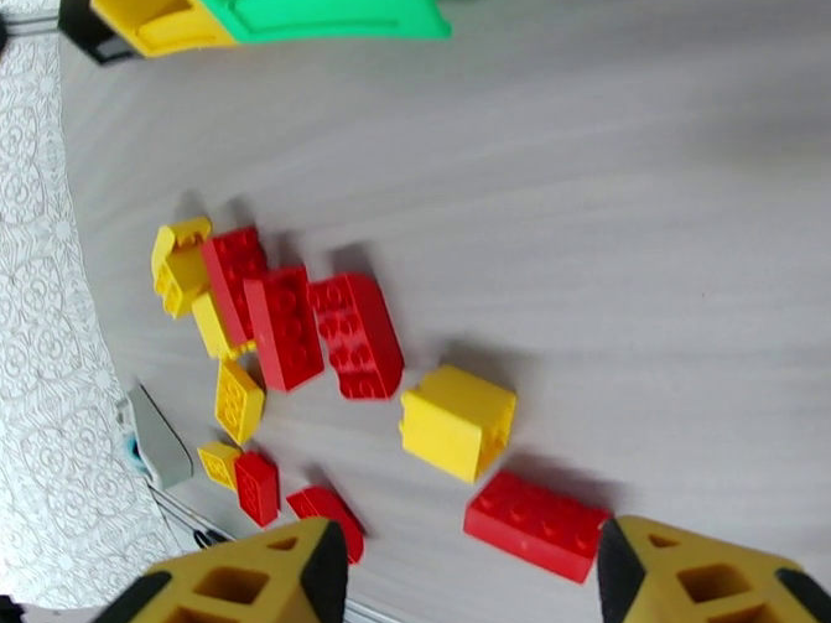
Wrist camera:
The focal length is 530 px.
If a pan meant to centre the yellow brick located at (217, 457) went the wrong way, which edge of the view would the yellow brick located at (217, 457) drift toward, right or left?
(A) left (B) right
(A)
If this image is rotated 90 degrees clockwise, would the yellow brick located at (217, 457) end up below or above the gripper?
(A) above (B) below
(A)
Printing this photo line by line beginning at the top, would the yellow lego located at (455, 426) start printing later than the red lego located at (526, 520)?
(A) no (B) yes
(A)
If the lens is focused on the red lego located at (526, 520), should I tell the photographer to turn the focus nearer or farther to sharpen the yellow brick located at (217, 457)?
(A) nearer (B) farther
(B)
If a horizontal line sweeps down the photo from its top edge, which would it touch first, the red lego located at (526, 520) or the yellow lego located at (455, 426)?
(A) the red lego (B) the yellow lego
(B)
